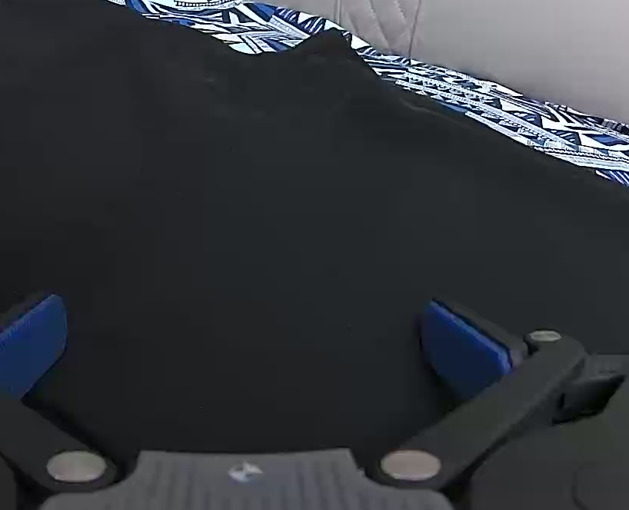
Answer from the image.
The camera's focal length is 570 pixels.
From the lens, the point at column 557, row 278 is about 14.8 cm away.
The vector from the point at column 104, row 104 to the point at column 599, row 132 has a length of 32.4 cm.
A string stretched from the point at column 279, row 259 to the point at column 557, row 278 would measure 7.7 cm.
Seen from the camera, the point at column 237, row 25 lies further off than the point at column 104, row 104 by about 24.4 cm.
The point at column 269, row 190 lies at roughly 18.2 cm from the camera.
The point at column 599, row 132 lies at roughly 36.4 cm from the camera.
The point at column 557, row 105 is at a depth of 46.2 cm.
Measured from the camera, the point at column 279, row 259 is 15.9 cm away.
